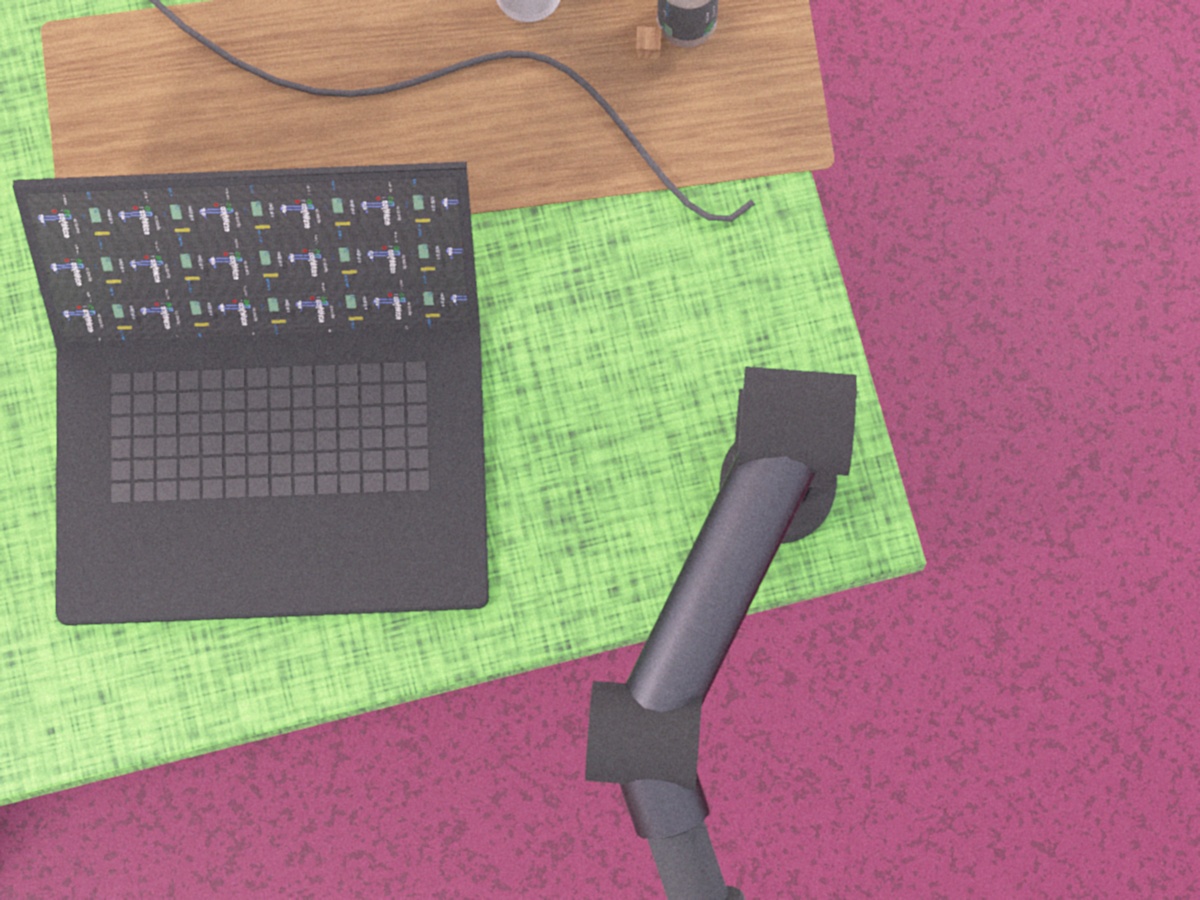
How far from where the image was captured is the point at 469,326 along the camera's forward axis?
2.722 m

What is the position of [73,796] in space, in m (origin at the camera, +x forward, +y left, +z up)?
(3.280, 0.531, -0.350)

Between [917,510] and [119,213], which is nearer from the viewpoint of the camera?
[119,213]

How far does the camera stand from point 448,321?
2714 millimetres

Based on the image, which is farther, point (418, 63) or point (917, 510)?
point (917, 510)

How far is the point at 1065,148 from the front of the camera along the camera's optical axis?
3457mm

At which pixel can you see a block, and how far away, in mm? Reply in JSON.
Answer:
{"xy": [648, 42], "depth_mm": 2785}

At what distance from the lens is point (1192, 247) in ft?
11.242

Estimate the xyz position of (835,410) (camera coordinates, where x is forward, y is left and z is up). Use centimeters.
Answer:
(228.9, -16.6, 2.8)

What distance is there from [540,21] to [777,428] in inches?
25.86

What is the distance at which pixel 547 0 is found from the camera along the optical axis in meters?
2.782

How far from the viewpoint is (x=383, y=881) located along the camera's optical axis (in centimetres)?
325.5

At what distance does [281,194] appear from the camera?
2.565 meters

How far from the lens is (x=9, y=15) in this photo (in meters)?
2.820

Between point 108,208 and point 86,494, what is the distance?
10.27 inches

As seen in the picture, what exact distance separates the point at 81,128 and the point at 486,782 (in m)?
0.851

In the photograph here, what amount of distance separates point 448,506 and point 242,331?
228 millimetres
